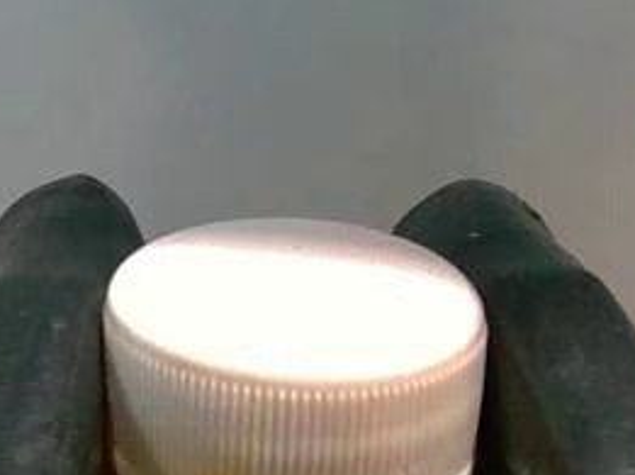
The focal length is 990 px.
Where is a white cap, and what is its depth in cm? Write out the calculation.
Position in the image: (295, 359)
Edge pixels: (110, 406), (478, 406)
Size in the image = 478 - 110 = 368 px
Actual size ~ 2.4 cm
Distance from the camera = focal length * actual size / size in the image = 990 * 2.4 / 368 = 6.5 cm
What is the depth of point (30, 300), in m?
0.070
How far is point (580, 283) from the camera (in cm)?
7.1
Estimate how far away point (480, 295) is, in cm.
7.2
